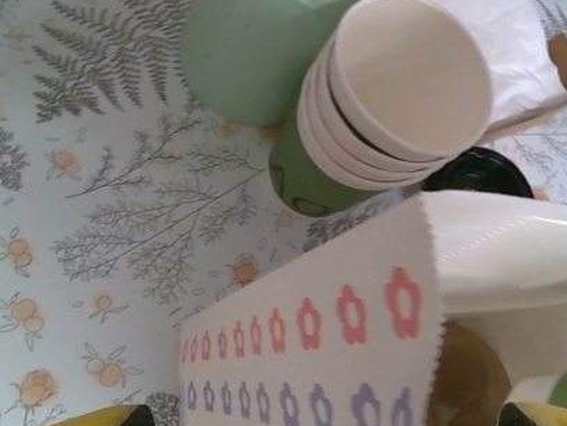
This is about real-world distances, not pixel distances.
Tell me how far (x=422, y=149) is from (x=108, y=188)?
0.206 m

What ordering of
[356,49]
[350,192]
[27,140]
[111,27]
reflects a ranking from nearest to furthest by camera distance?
[356,49] < [350,192] < [27,140] < [111,27]

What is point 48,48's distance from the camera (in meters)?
0.371

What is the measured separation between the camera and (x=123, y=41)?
0.389 meters

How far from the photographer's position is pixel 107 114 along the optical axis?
0.370 m

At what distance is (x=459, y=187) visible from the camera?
424mm

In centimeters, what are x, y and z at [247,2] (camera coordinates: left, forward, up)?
(1.9, 29.2, 11.1)

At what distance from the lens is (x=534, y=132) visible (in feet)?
1.631

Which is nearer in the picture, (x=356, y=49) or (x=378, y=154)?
(x=378, y=154)

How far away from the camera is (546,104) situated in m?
0.448

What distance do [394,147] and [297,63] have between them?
102 millimetres

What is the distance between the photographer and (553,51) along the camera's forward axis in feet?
1.535

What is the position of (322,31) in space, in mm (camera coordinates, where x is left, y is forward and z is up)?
(-21, 294, 97)

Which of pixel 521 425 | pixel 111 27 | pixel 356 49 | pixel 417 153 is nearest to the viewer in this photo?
pixel 521 425

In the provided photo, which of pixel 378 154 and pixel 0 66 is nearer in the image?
pixel 378 154

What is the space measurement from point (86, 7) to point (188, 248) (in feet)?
0.599

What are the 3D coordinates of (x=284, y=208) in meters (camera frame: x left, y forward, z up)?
(-0.002, 0.392, 0.003)

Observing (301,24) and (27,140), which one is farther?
(27,140)

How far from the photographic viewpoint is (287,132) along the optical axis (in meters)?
0.330

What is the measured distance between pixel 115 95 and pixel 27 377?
185 millimetres

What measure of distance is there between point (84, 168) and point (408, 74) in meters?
0.208

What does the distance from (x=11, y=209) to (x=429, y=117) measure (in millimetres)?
250

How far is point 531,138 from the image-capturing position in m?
0.494
